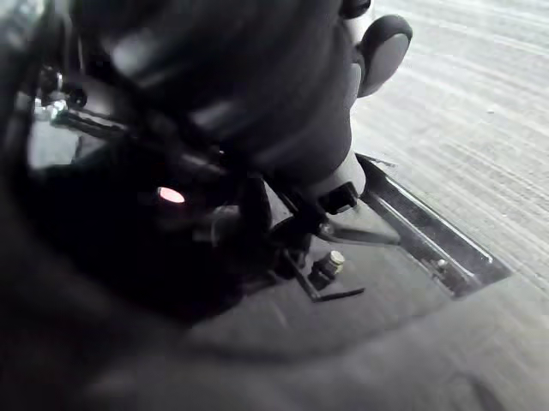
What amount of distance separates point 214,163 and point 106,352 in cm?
9.6

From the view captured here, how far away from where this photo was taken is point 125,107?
113 mm

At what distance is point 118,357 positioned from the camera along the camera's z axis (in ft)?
0.362

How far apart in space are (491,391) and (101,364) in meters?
0.205

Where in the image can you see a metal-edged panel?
(429, 247)

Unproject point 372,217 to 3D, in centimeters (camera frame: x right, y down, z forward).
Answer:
(6.1, 0.1, 15.2)

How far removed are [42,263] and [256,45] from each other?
14.6 cm

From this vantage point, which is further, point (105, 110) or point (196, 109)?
point (105, 110)

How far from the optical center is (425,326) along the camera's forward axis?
0.204m

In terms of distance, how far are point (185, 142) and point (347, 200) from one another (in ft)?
0.280

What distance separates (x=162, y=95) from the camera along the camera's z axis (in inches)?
3.07

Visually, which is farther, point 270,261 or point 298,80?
point 270,261

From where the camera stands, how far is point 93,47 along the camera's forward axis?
7.2 centimetres

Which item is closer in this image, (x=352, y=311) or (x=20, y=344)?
(x=20, y=344)

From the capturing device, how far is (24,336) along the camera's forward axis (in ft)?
0.479

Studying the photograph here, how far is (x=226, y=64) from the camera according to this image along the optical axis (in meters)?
0.067

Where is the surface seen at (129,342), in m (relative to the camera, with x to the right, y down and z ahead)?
(-0.061, 0.056, 0.114)

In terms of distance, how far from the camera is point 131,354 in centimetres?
11.1
